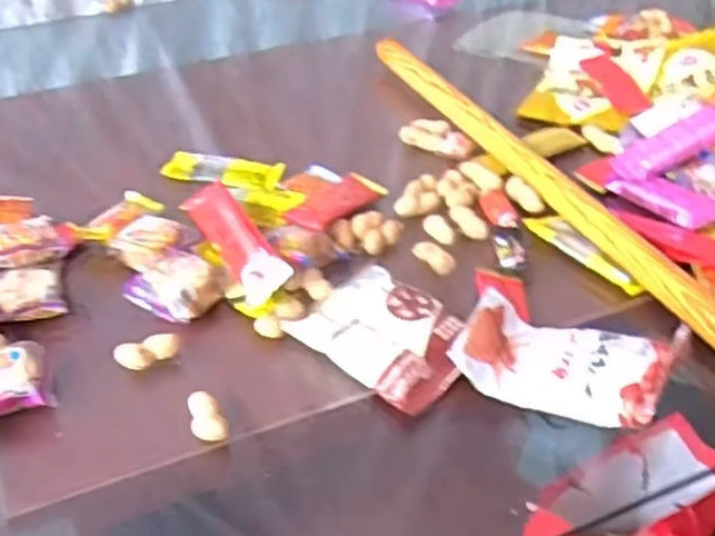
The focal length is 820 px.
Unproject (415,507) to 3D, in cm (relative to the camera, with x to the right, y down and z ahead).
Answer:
(6.1, 25.3, 86.6)

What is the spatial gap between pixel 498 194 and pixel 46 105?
620 millimetres

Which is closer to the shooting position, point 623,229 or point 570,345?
point 570,345

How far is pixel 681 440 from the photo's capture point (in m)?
0.765

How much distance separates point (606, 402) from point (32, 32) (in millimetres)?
781

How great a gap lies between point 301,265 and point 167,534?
0.337 metres

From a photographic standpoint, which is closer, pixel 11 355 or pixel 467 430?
pixel 11 355

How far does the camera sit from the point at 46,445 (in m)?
0.467

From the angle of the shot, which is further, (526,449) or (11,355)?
(526,449)

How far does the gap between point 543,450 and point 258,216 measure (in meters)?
0.459

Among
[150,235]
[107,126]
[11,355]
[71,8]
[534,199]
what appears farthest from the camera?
[107,126]

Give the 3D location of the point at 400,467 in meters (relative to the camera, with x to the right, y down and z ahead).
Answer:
(0.046, 0.211, 0.865)

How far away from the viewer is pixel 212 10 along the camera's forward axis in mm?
994

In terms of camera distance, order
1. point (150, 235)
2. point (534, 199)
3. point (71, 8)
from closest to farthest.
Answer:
point (150, 235)
point (534, 199)
point (71, 8)

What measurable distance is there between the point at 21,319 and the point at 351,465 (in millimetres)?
415

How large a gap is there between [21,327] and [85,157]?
55.7cm

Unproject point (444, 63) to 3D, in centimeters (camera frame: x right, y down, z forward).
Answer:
(12.4, -29.1, 117.4)

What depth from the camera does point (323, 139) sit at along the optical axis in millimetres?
1184

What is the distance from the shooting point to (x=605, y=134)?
71.1 cm

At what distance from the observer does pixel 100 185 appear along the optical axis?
1089 mm

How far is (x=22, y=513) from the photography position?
435 millimetres

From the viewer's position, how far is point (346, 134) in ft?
3.938

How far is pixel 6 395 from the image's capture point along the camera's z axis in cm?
46.8
